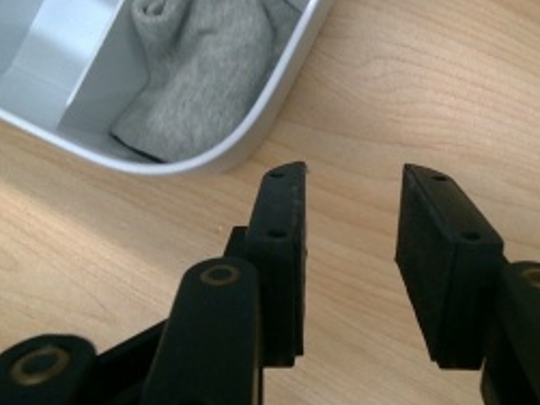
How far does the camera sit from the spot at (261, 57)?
172 mm

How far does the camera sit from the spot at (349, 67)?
209 mm

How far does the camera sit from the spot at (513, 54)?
205 mm

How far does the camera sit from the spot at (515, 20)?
205 mm

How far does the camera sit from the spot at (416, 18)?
207 mm

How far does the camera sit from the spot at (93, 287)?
217 mm

